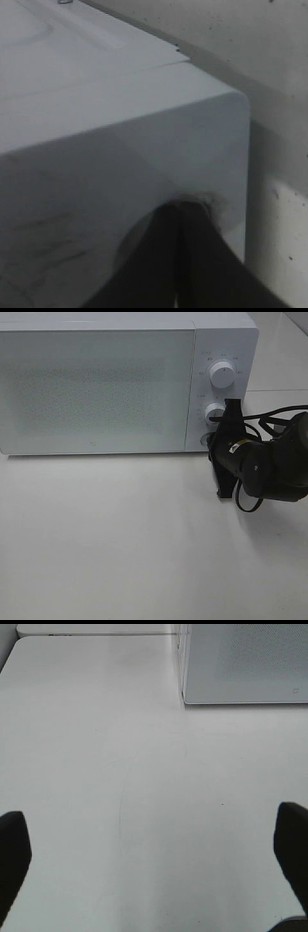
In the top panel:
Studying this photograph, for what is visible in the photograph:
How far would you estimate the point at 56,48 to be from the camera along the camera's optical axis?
152 millimetres

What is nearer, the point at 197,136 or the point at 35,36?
the point at 197,136

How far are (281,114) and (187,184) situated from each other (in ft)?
0.13

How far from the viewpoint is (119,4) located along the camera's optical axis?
0.745 ft

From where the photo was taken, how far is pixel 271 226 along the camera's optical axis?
0.15 meters

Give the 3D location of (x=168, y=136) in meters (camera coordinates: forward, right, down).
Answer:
(0.105, 0.004, -0.005)

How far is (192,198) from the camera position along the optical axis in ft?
0.39

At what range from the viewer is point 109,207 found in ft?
0.35

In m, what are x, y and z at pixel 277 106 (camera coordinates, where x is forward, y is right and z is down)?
(0.130, 0.039, -0.015)

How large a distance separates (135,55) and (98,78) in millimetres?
24

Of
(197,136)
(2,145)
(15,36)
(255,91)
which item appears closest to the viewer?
(2,145)

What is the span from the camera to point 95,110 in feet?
0.34

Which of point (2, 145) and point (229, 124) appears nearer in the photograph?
point (2, 145)

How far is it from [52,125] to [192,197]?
0.04 metres

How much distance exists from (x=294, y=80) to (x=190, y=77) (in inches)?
1.22

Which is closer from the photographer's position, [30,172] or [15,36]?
[30,172]

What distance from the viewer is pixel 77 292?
0.11m

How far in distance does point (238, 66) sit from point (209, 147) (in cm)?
4.4

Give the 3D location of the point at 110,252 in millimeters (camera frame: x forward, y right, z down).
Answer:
(112, -11, 26)

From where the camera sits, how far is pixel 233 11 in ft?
0.45

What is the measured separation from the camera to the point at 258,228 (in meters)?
0.16

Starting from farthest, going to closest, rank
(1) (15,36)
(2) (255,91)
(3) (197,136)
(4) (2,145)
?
(1) (15,36) → (2) (255,91) → (3) (197,136) → (4) (2,145)

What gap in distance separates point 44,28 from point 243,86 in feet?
0.31
